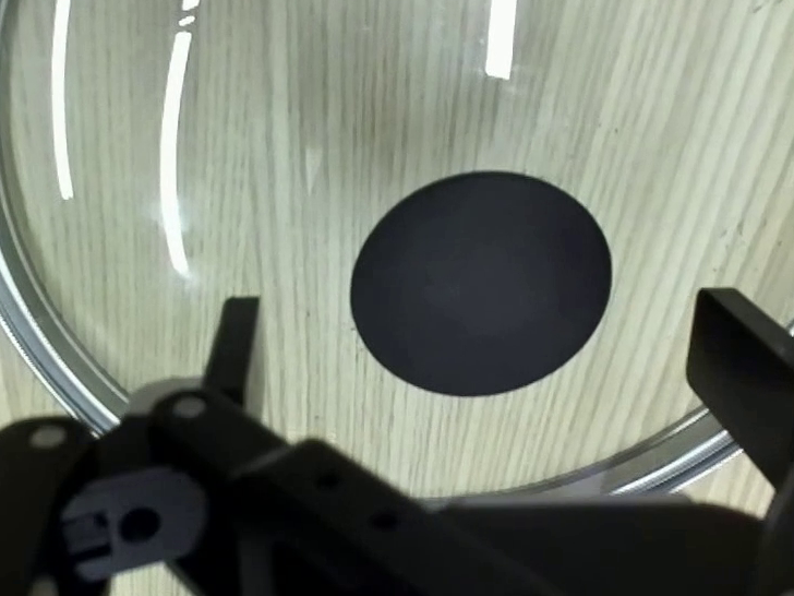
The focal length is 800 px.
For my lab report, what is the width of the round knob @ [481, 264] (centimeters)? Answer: approximately 5.8 cm
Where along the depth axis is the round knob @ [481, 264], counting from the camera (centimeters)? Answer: approximately 17.3 cm
